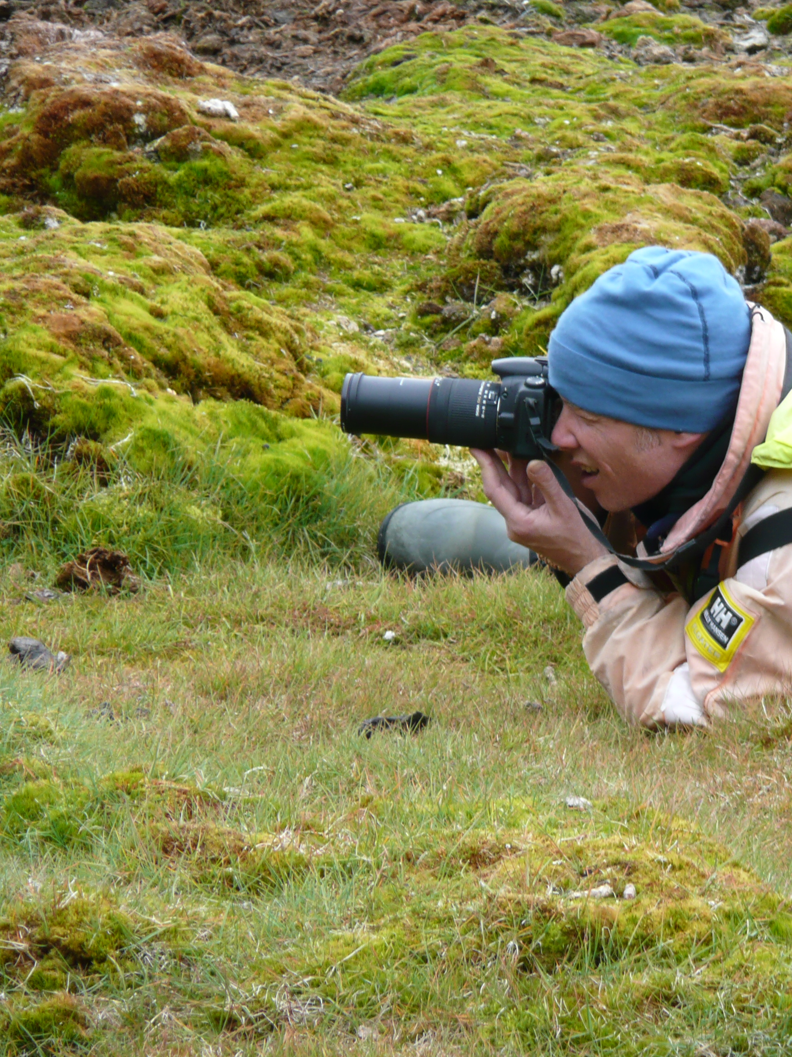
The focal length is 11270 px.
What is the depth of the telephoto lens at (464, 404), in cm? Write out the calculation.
Edge pixels: (340, 408), (560, 408)
Real size ≈ 24.4 cm
Apparent size = 560 − 340 = 220 px
Distance from the camera = focal length × real size ÷ apparent size = 11270 × 24.4 ÷ 220 = 1249.9 cm
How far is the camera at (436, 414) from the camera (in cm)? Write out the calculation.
Edge pixels: (339, 407), (559, 407)
Real size ≈ 24.4 cm
Apparent size = 559 − 339 = 220 px
Distance from the camera = focal length × real size ÷ apparent size = 11270 × 24.4 ÷ 220 = 1249.9 cm
